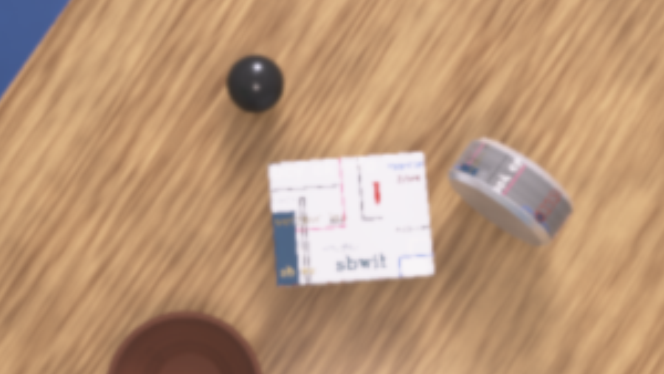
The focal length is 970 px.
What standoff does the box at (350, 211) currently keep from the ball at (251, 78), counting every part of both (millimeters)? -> 41 millimeters
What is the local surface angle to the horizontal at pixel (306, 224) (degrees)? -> 0 deg
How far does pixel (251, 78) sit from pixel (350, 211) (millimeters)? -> 117 millimeters
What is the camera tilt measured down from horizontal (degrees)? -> 83 deg
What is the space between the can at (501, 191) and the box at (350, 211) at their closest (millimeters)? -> 16 millimeters
